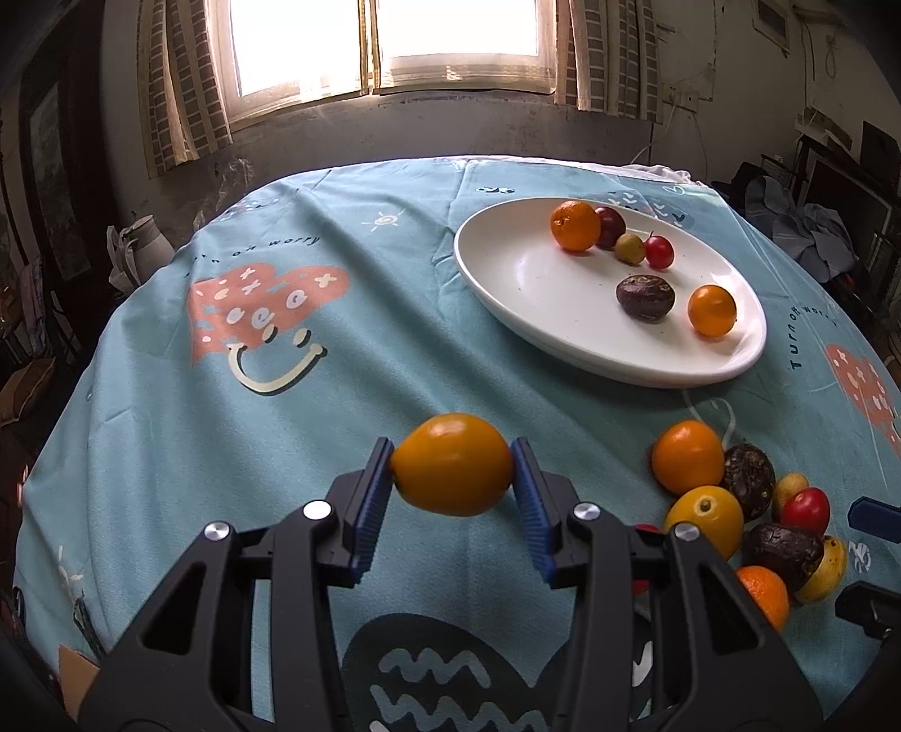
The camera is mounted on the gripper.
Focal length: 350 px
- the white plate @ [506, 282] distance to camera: 0.25 m
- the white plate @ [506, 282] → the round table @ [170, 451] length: 0.26 m
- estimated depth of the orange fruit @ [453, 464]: 0.10 m
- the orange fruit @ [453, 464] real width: 0.04 m
